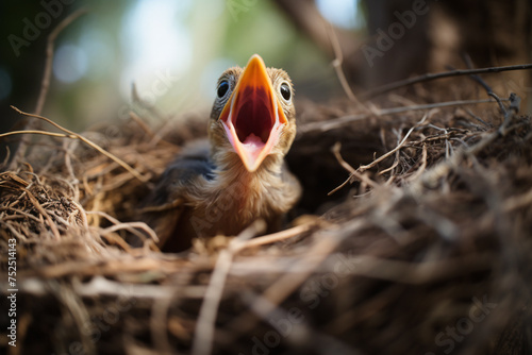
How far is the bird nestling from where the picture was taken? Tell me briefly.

About 12.2 cm.

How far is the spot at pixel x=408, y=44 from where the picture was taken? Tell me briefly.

About 17.3 cm.

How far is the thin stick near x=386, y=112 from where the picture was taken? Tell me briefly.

About 12.4 cm.

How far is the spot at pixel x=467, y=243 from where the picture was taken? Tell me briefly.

About 6.1 cm.

